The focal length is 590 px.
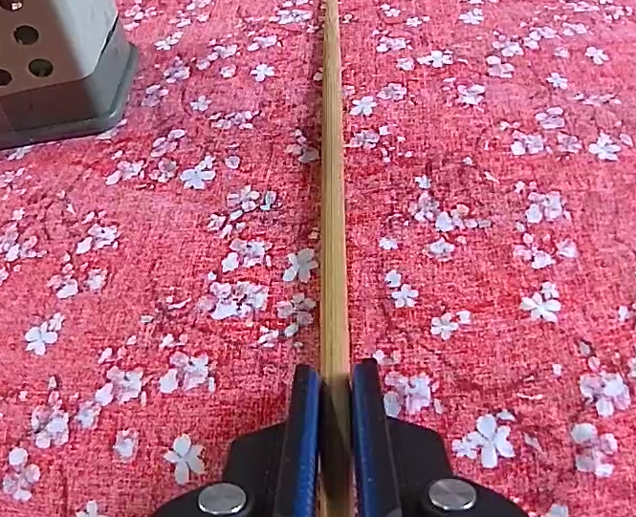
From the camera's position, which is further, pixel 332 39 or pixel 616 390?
pixel 332 39

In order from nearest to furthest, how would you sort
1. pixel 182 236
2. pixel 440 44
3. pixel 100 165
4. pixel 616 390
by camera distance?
pixel 616 390, pixel 182 236, pixel 100 165, pixel 440 44

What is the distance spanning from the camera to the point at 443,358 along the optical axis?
136 mm

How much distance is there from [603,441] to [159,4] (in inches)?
10.50

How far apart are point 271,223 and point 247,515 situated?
103mm

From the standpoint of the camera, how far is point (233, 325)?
148mm

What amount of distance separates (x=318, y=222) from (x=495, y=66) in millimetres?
101

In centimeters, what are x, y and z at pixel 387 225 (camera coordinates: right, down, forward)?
(1.9, -0.9, 16.4)

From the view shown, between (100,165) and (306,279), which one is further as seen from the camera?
(100,165)

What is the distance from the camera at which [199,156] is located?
19.2 cm

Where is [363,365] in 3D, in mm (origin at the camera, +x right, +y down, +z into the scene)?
(9, 22, 119)

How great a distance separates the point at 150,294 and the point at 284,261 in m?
0.038

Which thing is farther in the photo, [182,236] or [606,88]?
[606,88]

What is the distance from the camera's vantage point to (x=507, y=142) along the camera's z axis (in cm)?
18.1

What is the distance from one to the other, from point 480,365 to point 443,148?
77mm

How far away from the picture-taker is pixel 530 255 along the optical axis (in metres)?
0.152

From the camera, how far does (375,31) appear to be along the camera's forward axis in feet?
0.757

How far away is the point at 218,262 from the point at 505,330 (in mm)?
79

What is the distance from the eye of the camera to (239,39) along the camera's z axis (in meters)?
0.235

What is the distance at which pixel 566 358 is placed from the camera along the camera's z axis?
5.15 inches

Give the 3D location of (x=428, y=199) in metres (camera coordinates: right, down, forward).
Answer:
(0.032, -0.017, 0.169)

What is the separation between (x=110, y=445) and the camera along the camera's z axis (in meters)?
0.130

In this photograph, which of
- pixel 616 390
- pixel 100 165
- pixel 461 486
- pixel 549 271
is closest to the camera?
pixel 461 486
